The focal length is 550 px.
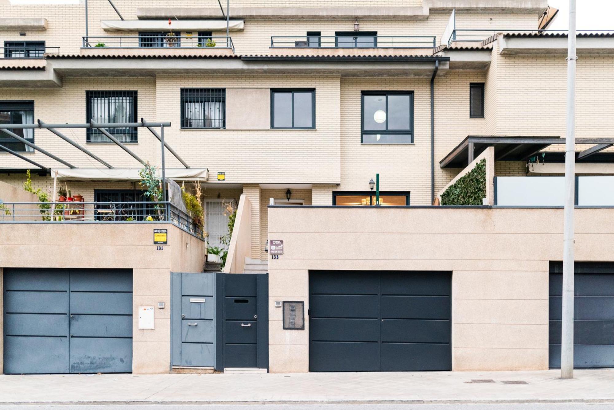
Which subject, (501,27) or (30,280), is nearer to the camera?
(30,280)

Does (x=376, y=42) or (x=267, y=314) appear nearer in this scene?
(x=267, y=314)

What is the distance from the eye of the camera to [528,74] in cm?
1667

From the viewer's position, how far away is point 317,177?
17156mm

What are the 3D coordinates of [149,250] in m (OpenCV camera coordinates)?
(-3.53, 1.03, 12.42)

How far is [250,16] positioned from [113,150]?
698 centimetres

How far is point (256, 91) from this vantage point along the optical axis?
17.5 metres

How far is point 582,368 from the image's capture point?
488 inches

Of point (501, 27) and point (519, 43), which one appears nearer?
point (519, 43)

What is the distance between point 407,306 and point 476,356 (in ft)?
6.03

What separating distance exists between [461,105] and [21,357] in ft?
46.5

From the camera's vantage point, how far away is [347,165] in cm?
1761

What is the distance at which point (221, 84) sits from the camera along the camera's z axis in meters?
17.5

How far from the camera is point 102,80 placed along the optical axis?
699 inches

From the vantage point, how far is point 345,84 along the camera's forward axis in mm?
17688

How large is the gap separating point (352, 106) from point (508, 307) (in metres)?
8.23

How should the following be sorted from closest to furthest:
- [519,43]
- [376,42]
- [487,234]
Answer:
[487,234] < [519,43] < [376,42]

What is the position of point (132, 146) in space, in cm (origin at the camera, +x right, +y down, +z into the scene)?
(-556, -185, 1767)

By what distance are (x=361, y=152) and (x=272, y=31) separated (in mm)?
6018

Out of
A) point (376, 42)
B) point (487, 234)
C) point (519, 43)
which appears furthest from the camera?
point (376, 42)

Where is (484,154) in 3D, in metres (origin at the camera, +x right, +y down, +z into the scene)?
(3.96, -1.12, 12.37)

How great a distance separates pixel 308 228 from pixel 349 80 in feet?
23.0

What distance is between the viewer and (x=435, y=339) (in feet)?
40.9
